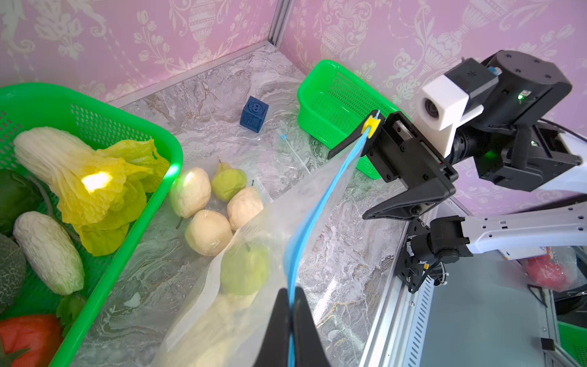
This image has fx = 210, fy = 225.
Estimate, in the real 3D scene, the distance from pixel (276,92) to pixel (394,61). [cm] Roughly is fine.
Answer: 37cm
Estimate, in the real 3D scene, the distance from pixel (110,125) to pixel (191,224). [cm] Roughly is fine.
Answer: 21cm
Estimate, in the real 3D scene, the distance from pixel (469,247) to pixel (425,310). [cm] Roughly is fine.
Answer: 19cm
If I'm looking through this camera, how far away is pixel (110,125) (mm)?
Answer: 354mm
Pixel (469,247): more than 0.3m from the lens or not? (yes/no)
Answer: yes
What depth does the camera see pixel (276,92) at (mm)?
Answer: 650mm
